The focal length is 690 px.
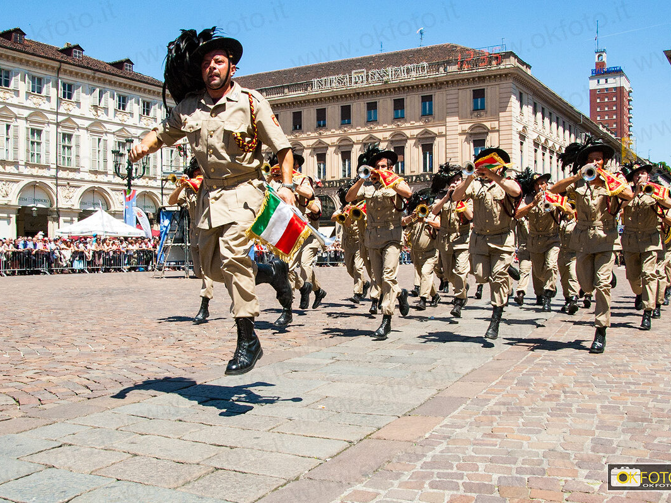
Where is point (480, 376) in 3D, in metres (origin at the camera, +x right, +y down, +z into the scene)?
(1.21, 1.05, 5.82)

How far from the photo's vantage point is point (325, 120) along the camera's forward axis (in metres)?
57.3

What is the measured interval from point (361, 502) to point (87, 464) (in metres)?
1.43

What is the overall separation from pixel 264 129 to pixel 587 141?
184 inches

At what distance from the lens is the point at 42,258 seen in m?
27.4

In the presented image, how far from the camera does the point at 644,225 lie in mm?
10046

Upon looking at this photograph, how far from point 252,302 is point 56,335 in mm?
4398

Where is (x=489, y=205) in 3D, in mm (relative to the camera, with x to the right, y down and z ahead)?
(1884, -559, 8515)

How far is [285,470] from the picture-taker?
3.43 m

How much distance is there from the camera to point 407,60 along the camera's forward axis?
58068 mm

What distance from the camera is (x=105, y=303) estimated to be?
13036 mm

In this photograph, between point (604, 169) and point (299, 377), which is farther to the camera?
point (604, 169)

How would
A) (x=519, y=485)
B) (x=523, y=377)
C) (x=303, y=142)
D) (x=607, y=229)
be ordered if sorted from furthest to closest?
(x=303, y=142) → (x=607, y=229) → (x=523, y=377) → (x=519, y=485)

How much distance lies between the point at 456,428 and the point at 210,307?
8532 mm

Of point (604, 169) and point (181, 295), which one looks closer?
point (604, 169)

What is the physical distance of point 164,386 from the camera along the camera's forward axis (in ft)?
17.6

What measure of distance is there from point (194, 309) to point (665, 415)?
8694 mm

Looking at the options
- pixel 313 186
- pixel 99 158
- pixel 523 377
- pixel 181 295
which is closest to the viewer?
pixel 523 377

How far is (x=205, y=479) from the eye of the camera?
3309 millimetres

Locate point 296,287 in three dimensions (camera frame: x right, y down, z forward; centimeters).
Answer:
(-62, 56, 1084)

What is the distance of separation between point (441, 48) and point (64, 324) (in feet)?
172

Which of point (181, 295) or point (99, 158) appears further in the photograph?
point (99, 158)

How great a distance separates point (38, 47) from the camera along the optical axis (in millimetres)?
46322
